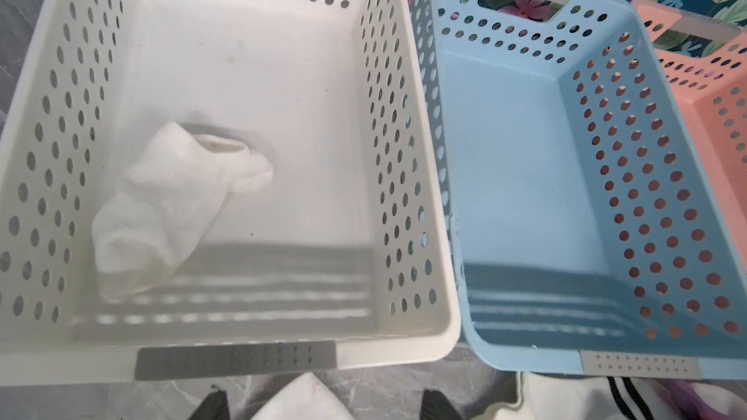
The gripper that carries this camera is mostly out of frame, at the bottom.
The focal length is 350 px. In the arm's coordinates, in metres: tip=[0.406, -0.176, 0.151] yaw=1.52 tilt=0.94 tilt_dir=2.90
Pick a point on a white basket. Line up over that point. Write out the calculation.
White basket: pixel (314, 281)
Where the gripper would land: (278, 399)
Error right in the image: about 0.022 m
Error up in the image: about 0.068 m
Image right, in the arm's axes = (cos(yaw), sin(yaw)) = (cos(1.52), sin(1.52)) = (0.051, 0.999)
Image up, in the arm's axes = (-sin(yaw), cos(yaw)) = (-0.999, 0.051)
Move = error right * image right + error up * image up = 0.022 * (0.051, 0.999) + 0.068 * (-0.999, 0.051) = (-0.067, 0.025) m
Target = tip + move = (0.406, -0.176) + (-0.067, 0.025) = (0.339, -0.151) m
Distance to move = sqrt((-0.067)^2 + 0.025^2) = 0.072 m
Already lined up (within 0.02 m)? 0.072 >= 0.02, so no
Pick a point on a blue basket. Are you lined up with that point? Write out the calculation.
Blue basket: pixel (602, 275)
Where the gripper would land: (278, 399)
Error right in the image: about 0.276 m
Error up in the image: about 0.088 m
Image right, in the arm's axes = (cos(yaw), sin(yaw)) = (cos(1.52), sin(1.52)) = (0.051, 0.999)
Image up, in the arm's axes = (-sin(yaw), cos(yaw)) = (-0.999, 0.051)
Move = error right * image right + error up * image up = 0.276 * (0.051, 0.999) + 0.088 * (-0.999, 0.051) = (-0.074, 0.280) m
Target = tip + move = (0.406, -0.176) + (-0.074, 0.280) = (0.332, 0.104) m
Distance to move = sqrt((-0.074)^2 + 0.280^2) = 0.290 m
Lined up (within 0.02 m)? 0.290 >= 0.02, so no
